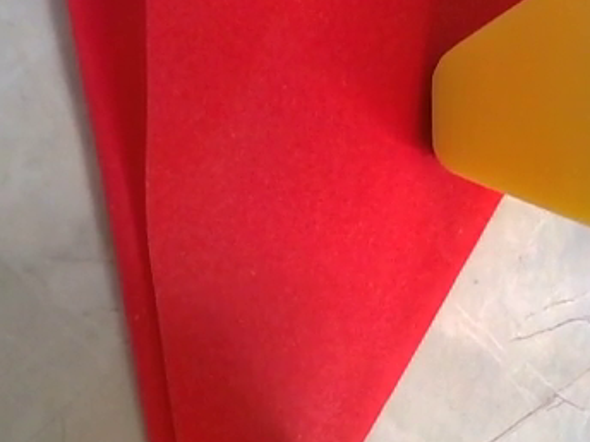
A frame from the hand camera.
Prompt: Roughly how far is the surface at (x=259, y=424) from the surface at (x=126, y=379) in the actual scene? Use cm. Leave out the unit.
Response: 2.0

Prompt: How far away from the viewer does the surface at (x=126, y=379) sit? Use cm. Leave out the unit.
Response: 7.5

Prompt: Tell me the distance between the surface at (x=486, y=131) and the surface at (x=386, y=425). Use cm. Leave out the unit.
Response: 4.6

